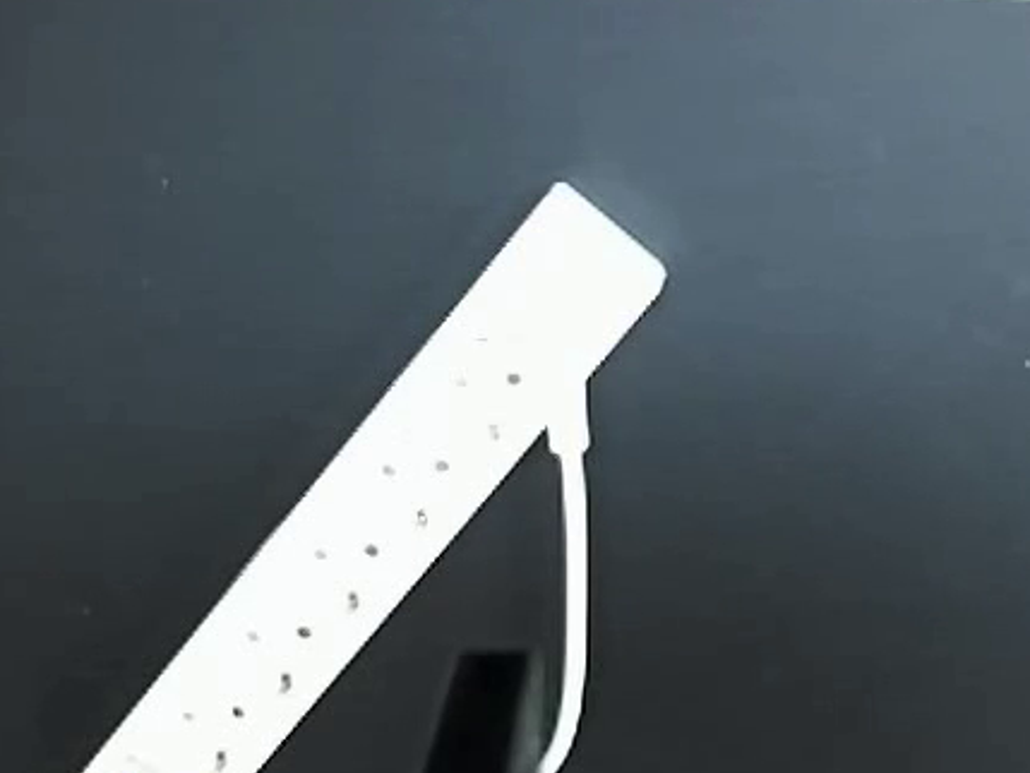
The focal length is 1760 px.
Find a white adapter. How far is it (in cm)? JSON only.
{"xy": [546, 313], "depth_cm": 62.5}
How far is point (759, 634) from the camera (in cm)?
66.6
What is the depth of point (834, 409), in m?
0.637
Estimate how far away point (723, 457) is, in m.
0.643
